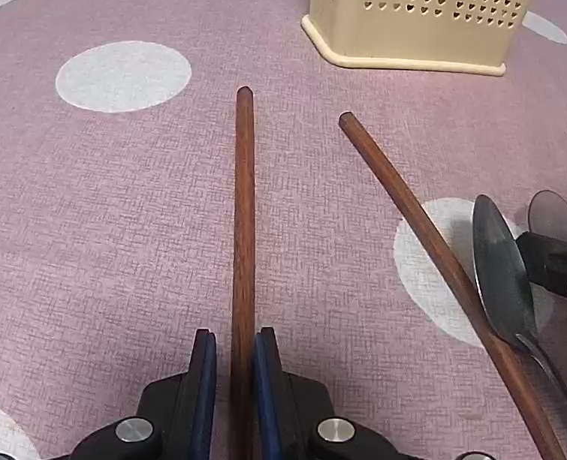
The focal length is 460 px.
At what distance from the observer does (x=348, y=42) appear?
0.765ft

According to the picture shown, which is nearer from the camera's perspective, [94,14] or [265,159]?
[265,159]

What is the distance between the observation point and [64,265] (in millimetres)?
140

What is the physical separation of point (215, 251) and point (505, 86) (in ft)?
0.73

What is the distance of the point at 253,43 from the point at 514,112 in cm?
15.8

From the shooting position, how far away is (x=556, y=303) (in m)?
0.16

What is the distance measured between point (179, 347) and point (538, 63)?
1.082ft

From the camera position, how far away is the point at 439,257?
0.16 metres

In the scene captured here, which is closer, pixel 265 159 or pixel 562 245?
pixel 562 245

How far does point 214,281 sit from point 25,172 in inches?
3.61

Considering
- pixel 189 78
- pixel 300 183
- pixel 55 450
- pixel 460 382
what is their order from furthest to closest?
1. pixel 189 78
2. pixel 300 183
3. pixel 460 382
4. pixel 55 450

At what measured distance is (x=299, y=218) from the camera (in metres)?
0.17

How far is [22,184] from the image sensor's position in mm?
159

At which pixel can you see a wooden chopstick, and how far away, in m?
(242, 203), 0.167 m

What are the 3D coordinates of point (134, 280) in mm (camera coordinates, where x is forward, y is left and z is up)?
(141, 47, -16)

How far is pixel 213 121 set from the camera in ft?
0.64

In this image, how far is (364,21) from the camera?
224 millimetres

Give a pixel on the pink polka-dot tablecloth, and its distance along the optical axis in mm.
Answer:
(23, 203), 153 mm

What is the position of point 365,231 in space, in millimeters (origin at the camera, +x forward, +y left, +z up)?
(168, -30, -1)
